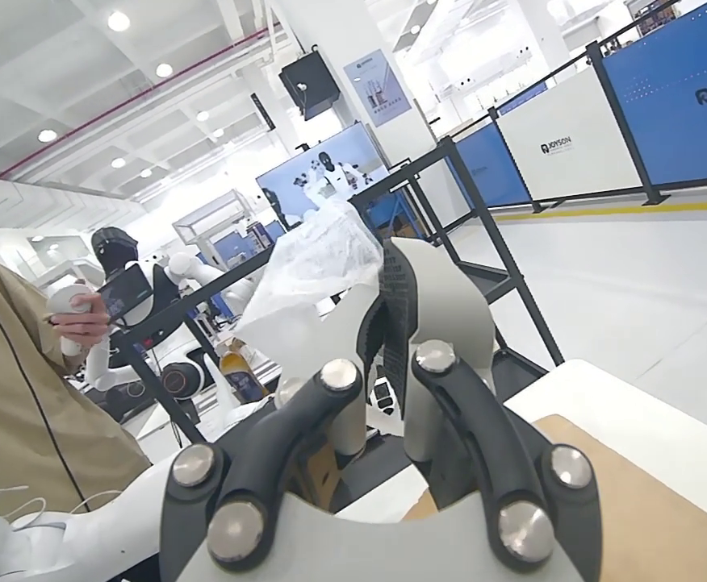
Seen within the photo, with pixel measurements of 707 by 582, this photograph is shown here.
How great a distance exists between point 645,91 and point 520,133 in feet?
3.960

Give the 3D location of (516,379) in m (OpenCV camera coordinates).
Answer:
(0.478, 0.283, 1.163)

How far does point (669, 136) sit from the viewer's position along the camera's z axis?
2.073 metres

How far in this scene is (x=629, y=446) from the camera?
538 mm

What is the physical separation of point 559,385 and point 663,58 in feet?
7.331

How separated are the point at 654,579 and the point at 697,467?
0.299m

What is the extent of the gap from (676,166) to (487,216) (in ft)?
7.278

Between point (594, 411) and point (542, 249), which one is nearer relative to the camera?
point (594, 411)

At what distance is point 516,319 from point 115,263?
1.937 metres

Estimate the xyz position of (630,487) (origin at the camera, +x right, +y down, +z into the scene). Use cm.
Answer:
(23.1, 17.0, 32.0)

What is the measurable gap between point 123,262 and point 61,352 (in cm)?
102.3

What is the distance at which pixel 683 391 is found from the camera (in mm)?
1178

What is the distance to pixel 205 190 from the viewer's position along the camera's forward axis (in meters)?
6.215

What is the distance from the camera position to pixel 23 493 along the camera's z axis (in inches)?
27.60

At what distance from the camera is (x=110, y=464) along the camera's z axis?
0.855 metres

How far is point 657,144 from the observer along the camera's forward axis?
7.142ft

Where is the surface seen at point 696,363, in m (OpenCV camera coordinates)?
(1.160, 0.270, 1.230)

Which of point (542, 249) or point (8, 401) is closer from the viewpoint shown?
point (8, 401)

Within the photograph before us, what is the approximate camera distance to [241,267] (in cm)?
78.5

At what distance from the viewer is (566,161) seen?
2.907 meters
